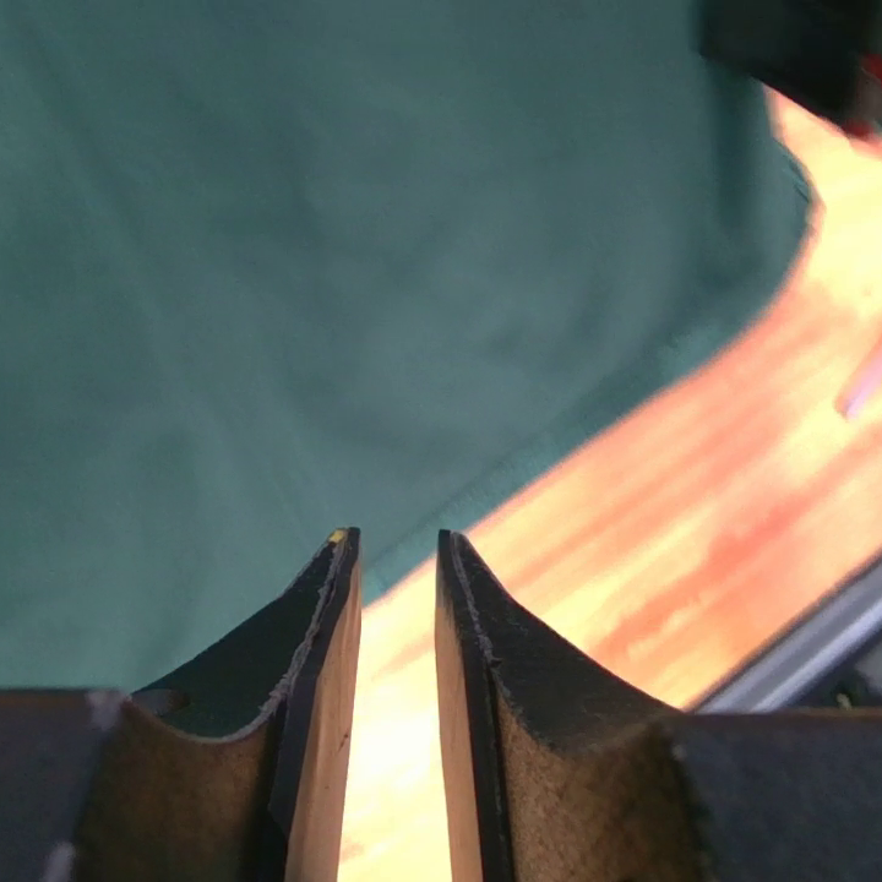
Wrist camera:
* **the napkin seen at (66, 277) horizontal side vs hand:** Left.
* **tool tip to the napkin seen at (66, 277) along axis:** 7.5 cm.
